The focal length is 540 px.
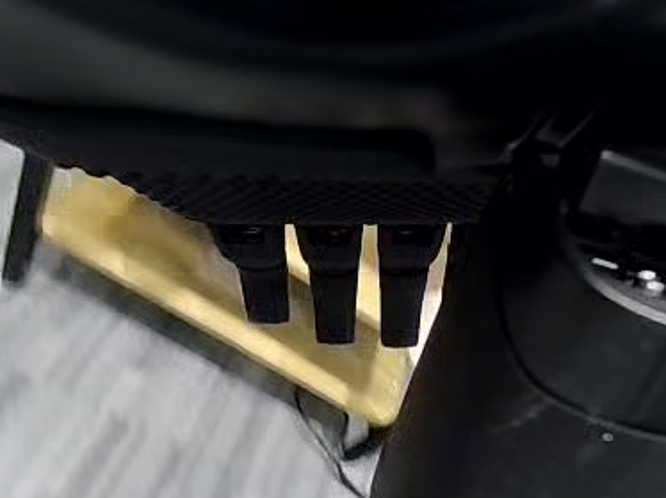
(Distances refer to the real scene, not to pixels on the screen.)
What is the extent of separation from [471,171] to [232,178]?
0.032 metres

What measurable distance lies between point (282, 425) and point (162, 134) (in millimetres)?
866

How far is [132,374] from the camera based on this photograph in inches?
31.08

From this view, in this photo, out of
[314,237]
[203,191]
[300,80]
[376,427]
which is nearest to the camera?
[300,80]

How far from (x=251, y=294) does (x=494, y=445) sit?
4.80 inches

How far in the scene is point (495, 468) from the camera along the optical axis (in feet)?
0.192

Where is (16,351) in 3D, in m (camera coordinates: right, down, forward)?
(-0.411, 0.137, 0.732)

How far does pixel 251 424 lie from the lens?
83.9 centimetres

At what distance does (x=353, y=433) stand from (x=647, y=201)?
3.086 feet

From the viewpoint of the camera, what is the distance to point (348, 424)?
3.064 feet

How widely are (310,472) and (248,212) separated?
837 mm

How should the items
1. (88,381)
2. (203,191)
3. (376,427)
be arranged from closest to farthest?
(203,191)
(88,381)
(376,427)

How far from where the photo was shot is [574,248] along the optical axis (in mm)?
52

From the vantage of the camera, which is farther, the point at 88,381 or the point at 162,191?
the point at 88,381

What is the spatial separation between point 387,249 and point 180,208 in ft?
0.208

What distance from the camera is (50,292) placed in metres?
0.802

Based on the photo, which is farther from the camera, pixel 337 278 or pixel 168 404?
pixel 168 404

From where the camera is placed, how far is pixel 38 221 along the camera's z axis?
0.771 metres

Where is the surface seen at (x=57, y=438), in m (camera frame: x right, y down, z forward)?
(-0.347, 0.241, 0.689)

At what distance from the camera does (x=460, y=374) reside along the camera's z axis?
6.1 cm

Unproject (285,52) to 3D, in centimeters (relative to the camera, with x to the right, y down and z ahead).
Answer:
(-0.4, -1.7, 4.9)

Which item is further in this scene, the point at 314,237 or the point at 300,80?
the point at 314,237

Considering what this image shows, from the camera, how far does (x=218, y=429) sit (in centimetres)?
80.5
